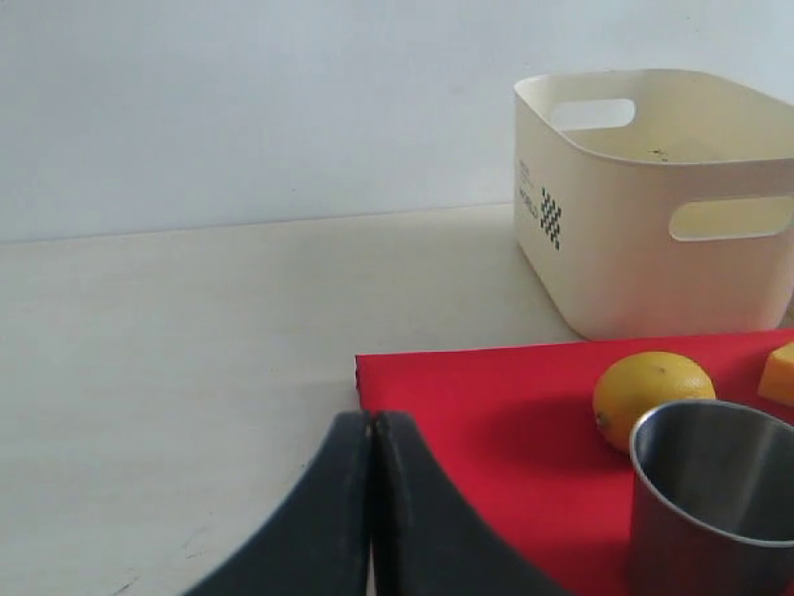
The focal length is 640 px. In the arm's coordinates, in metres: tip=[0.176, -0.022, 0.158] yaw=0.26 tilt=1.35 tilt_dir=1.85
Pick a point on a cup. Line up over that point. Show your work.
Cup: pixel (715, 513)
Spot straight below the gripper: below the image
Gap right in the image ≈ 0.145 m
Gap up in the image ≈ 0.110 m
Image right, in the arm's axes = (cos(yaw), sin(yaw)) = (cos(0.26), sin(0.26)) = (0.966, 0.257)
Image up, in the arm's axes = (-sin(yaw), cos(yaw)) = (-0.257, 0.966)
Move = gap right × image right + gap up × image up = 0.145 × (0.966, 0.257) + 0.110 × (-0.257, 0.966) = (0.112, 0.144) m
New position = tip + move = (0.176, -0.022) + (0.112, 0.144) = (0.288, 0.122) m
Length of the move = √(0.112² + 0.144²) = 0.182 m
Lined up to begin with (within 0.02 m)? 0.182 ≥ 0.02, so no
